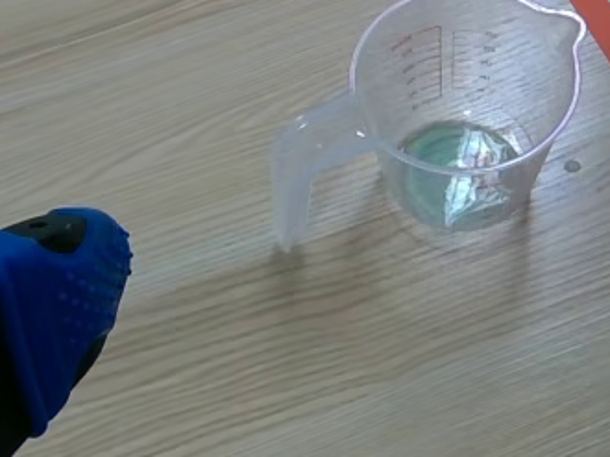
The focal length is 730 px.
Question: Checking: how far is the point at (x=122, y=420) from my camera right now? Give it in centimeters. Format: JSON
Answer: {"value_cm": 34.4}

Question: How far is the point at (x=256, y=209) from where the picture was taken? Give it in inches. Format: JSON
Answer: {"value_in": 14.9}

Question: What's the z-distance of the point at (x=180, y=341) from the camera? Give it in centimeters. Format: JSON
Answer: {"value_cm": 35.5}

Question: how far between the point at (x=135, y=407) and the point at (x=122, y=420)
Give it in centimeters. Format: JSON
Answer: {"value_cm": 0.8}

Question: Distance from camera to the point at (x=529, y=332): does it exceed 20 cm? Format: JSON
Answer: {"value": true}

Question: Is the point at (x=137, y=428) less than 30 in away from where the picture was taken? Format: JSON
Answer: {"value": true}

